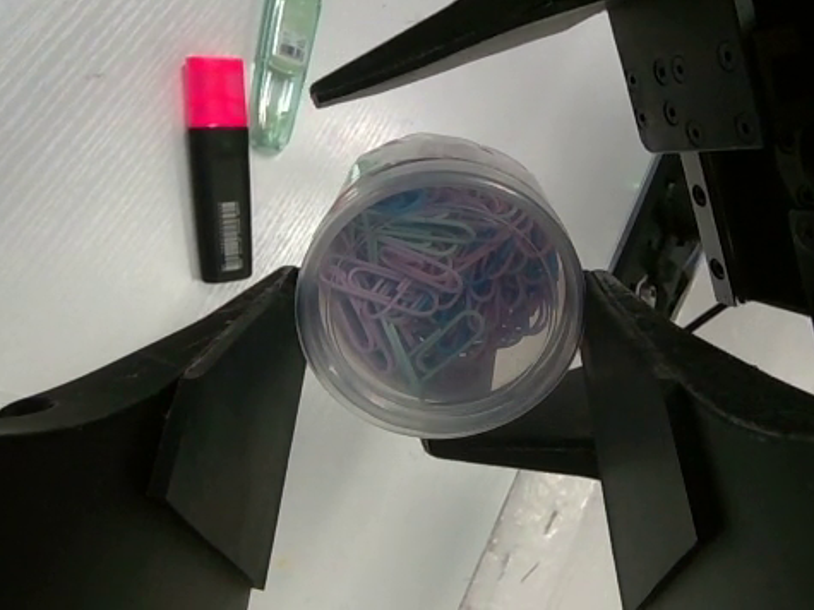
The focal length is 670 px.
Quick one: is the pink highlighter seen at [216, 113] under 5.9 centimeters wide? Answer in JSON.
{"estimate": true}

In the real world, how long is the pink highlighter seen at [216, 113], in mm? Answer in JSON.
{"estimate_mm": 103}

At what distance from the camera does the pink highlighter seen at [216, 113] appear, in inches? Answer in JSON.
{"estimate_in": 11.9}

